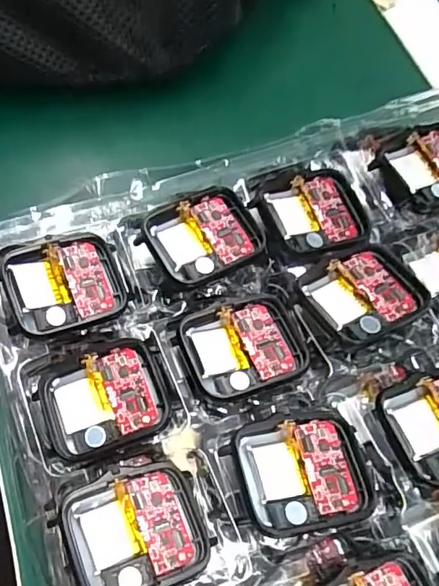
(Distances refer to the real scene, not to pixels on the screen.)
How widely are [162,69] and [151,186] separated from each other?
120mm

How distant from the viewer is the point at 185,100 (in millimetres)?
326

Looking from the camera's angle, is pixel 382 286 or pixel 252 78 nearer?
pixel 382 286

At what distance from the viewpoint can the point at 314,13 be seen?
0.371m

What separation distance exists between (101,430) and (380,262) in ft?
0.420

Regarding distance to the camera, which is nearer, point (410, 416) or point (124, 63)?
point (410, 416)

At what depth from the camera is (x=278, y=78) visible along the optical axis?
1.162 feet

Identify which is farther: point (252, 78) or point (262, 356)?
point (252, 78)

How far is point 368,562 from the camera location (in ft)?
0.523

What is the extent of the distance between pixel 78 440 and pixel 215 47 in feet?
0.807

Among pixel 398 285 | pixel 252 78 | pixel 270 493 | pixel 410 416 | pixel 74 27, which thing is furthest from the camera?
pixel 252 78

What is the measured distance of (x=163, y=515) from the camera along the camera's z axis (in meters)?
0.154

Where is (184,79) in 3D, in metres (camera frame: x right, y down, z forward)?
(-0.024, -0.122, 0.318)

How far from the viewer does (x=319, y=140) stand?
245 mm

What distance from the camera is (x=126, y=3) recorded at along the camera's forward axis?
0.277 meters

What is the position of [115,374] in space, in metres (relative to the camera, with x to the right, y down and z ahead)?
(-0.038, 0.030, 0.175)

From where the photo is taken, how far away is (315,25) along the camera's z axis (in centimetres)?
37.2

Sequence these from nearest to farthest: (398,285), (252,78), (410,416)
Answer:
(410,416), (398,285), (252,78)

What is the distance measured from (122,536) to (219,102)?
0.890 ft

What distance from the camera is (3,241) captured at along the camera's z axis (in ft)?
0.633

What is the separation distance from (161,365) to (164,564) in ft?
0.222

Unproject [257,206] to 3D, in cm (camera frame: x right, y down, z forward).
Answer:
(1.3, -3.4, 22.3)
